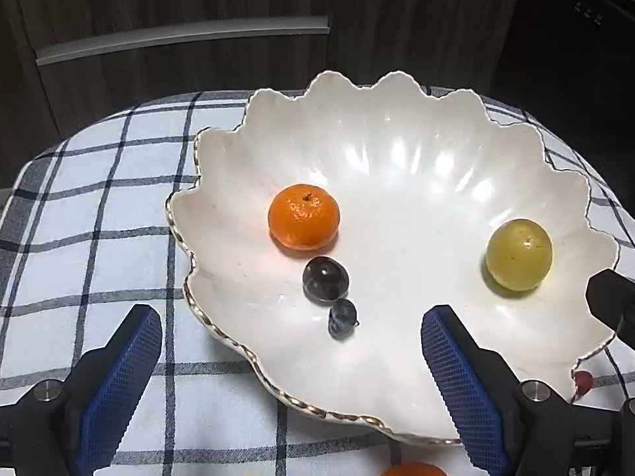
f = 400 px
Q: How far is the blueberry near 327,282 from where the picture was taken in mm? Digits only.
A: 232
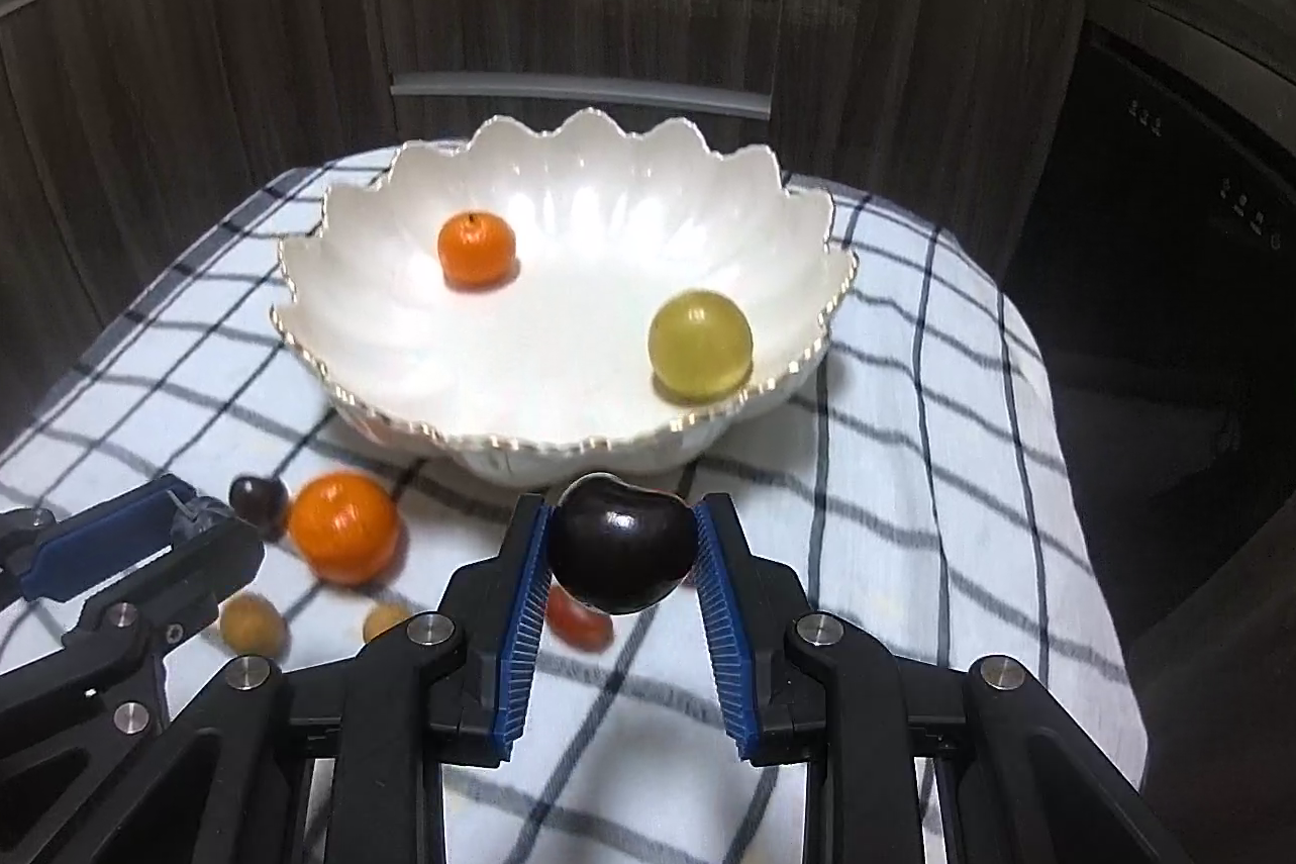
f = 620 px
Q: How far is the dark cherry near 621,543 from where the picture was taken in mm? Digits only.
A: 108
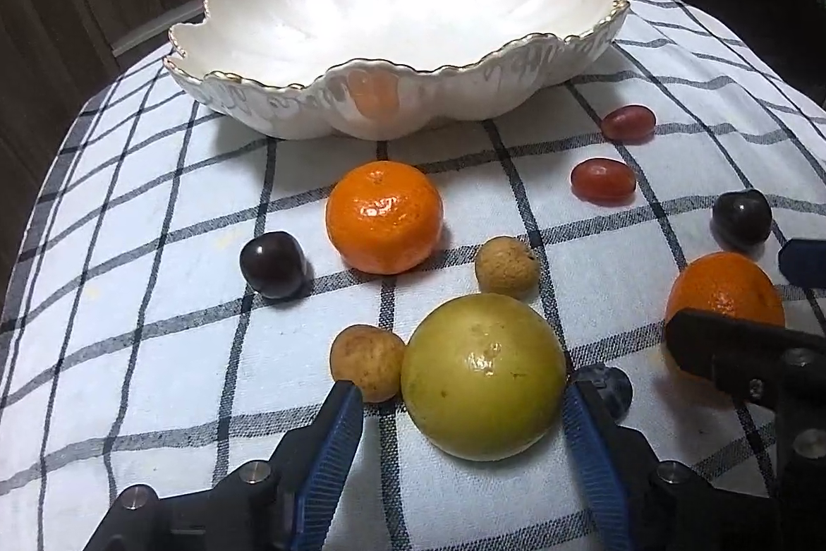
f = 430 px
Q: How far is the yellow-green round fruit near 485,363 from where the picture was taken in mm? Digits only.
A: 104
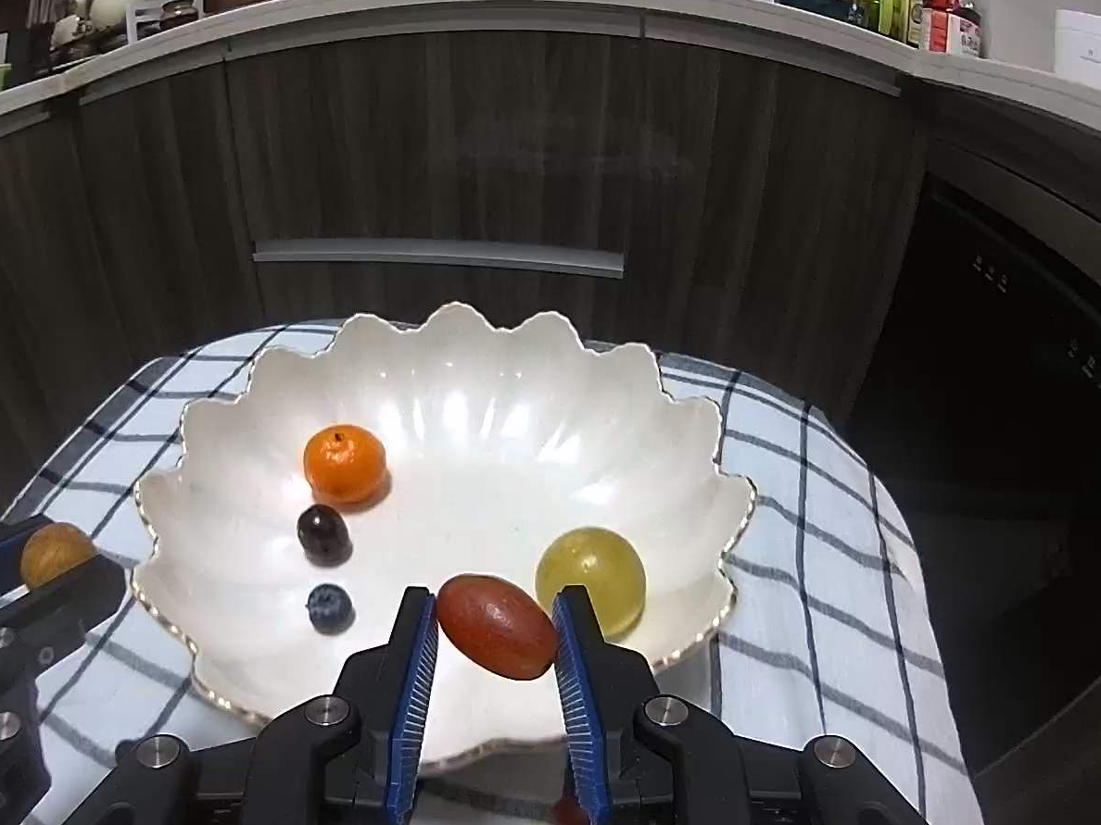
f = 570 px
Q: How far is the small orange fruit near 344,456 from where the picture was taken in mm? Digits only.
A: 294
